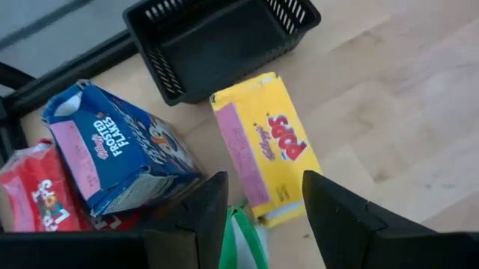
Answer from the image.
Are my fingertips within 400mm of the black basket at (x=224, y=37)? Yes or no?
Yes

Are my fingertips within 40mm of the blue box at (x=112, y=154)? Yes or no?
No

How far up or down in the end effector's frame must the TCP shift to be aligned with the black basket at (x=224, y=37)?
68mm up

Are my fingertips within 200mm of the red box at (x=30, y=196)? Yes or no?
Yes

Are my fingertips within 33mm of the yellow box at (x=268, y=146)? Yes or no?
Yes

